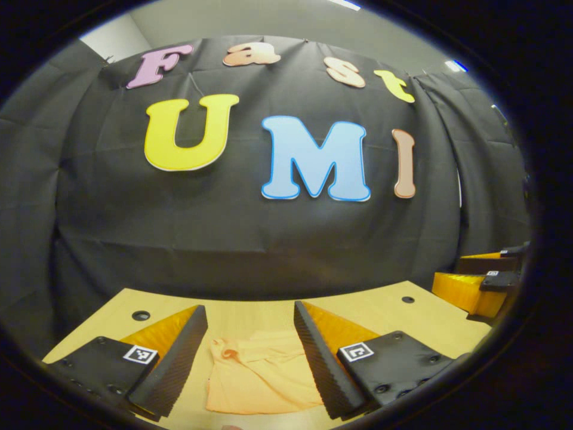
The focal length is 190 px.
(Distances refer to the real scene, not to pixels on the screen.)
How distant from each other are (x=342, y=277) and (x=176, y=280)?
57.9cm

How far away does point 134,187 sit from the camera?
1.563 ft

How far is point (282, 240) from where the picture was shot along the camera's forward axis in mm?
576

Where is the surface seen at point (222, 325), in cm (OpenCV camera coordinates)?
(-15.6, 34.1, 41.2)

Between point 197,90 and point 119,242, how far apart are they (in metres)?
0.691

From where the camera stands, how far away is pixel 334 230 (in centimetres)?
60.4

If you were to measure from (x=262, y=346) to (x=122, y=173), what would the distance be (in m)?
0.740

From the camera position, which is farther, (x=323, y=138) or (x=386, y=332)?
(x=323, y=138)

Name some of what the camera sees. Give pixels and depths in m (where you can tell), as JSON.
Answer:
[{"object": "light wooden table", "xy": [393, 313], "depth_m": 0.471}, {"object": "peach-orange shirt", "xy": [258, 376]}]

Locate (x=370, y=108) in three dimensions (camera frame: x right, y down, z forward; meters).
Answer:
(0.366, -0.480, 0.609)

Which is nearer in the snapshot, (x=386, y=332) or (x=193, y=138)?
(x=386, y=332)

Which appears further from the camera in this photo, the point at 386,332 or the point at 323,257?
the point at 323,257

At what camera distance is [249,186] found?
55.0 cm

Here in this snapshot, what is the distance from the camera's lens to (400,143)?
62.6cm

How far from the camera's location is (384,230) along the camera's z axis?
2.140ft

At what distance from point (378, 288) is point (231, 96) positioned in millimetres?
973

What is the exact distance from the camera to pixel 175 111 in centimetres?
48.6

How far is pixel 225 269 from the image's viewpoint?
1.806 ft
